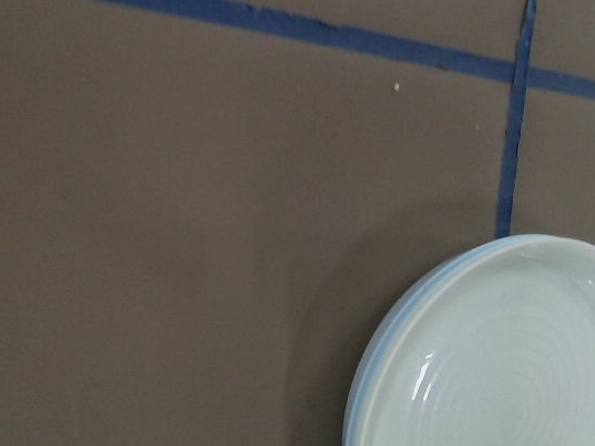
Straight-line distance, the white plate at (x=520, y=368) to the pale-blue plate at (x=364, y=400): 8.9 cm.
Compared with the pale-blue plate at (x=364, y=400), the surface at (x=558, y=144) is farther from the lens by 4.1 cm.
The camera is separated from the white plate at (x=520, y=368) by 25.4 cm.
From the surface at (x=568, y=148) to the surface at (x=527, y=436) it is 15.1 cm.
